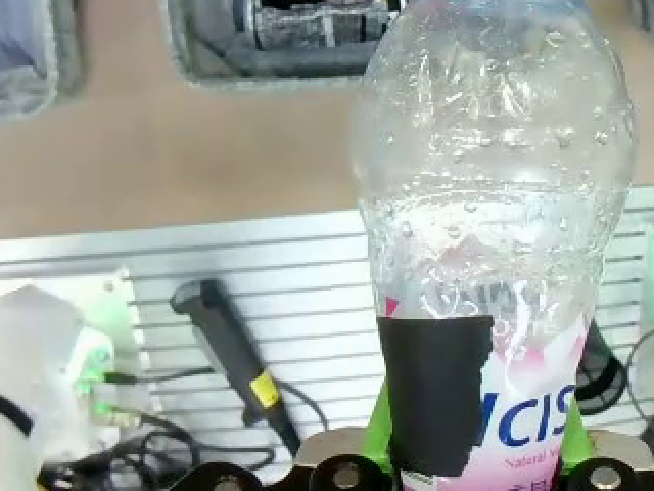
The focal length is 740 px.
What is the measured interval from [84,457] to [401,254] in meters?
0.816

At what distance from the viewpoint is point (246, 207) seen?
0.615 metres

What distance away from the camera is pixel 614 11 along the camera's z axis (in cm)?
54.3

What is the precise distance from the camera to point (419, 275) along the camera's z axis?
0.355ft

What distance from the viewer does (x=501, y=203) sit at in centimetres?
10.1

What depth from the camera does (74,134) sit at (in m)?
0.587

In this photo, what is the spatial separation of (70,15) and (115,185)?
0.150 m

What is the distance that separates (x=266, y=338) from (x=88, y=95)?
36.3 cm

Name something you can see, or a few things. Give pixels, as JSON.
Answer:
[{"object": "clear glossy plastic bottle", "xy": [491, 256]}]

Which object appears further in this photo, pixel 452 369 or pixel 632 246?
pixel 632 246

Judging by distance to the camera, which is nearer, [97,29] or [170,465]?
[97,29]

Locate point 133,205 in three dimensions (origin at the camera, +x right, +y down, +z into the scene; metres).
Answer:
(-0.163, -0.032, 0.613)

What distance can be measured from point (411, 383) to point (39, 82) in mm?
518

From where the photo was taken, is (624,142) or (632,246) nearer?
(624,142)

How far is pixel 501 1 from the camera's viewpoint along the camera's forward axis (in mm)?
104

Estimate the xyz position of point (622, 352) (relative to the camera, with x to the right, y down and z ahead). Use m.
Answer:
(0.354, 0.134, 0.844)

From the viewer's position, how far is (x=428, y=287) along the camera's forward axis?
0.108m

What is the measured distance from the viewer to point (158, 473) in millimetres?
871
